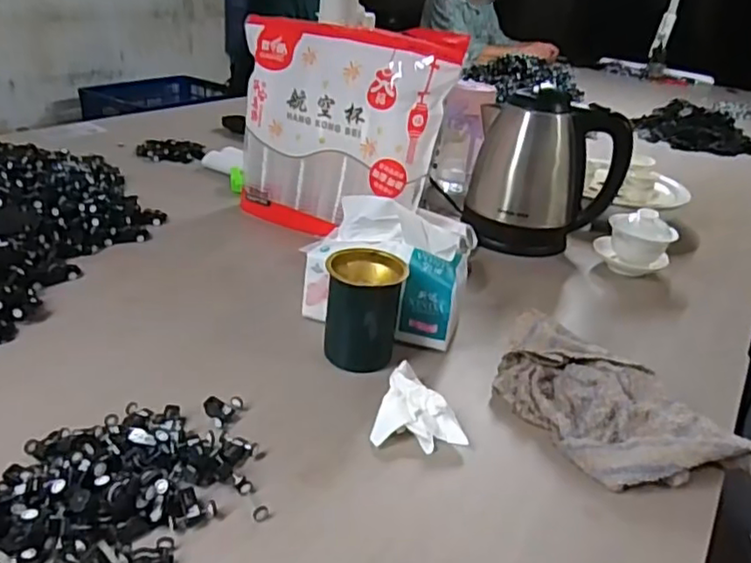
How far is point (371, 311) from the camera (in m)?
0.594
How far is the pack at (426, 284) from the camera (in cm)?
67.5
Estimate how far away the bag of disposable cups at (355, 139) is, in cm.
86.1
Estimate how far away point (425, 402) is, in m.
0.543
